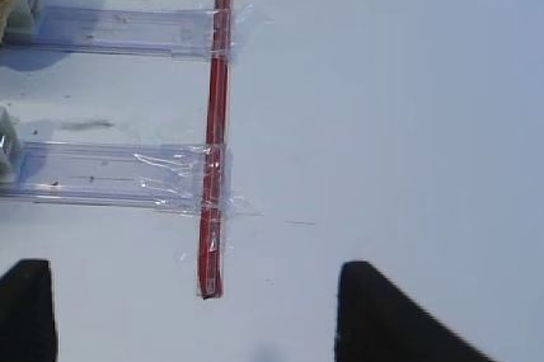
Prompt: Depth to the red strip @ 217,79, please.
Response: The red strip @ 217,79 is at a depth of 0.376 m.

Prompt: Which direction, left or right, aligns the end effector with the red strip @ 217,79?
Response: Relative to the end effector, the red strip @ 217,79 falls on the right.

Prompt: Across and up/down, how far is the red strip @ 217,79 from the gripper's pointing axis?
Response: The sideways and vertical offset from the gripper's axis to the red strip @ 217,79 is 0.015 m right and 0.032 m down.

